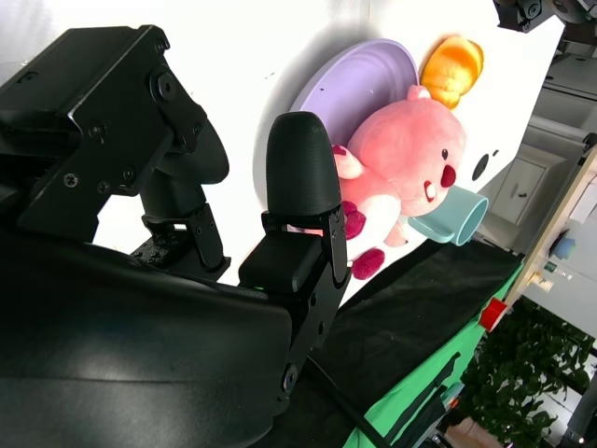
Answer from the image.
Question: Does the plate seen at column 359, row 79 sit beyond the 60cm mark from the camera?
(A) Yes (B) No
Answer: B

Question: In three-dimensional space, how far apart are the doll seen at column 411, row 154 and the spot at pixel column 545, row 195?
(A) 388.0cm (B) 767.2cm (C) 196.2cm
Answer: C

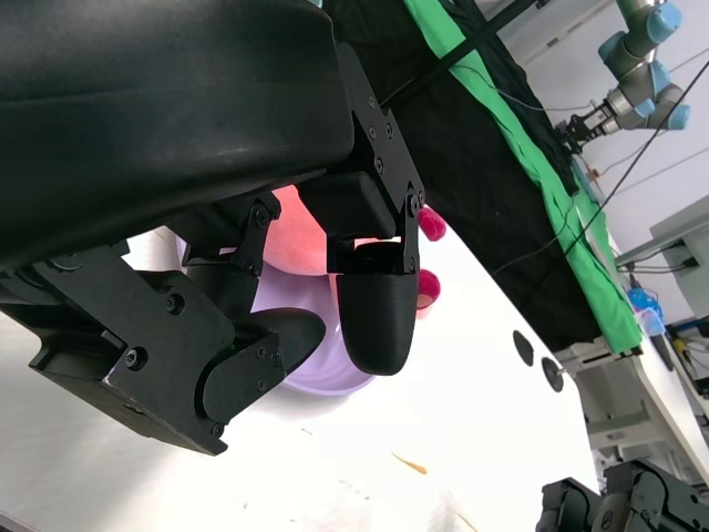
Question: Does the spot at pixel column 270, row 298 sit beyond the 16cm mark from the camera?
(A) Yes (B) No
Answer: A

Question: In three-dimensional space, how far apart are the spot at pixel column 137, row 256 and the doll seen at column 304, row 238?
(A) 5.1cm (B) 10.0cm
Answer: B

